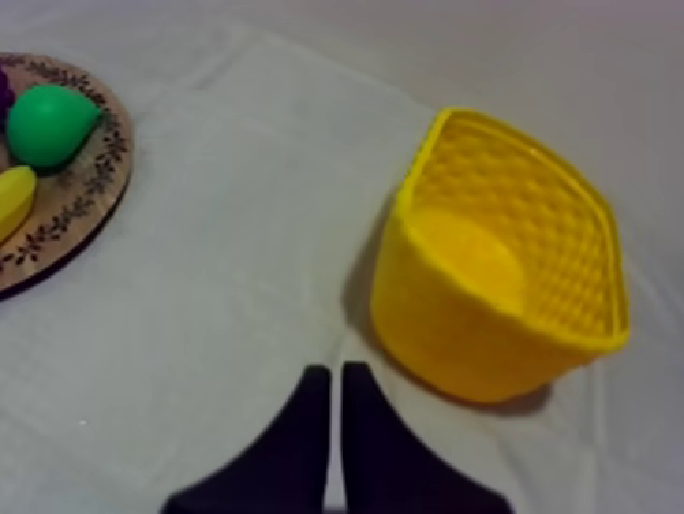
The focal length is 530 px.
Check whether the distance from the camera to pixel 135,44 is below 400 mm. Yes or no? No
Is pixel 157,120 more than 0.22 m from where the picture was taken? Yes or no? Yes
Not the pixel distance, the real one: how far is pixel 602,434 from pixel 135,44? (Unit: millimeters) 592 mm
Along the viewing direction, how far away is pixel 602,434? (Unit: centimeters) 38.6 cm
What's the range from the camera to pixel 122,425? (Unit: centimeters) 26.8 cm
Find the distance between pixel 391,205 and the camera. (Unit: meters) 0.473 m
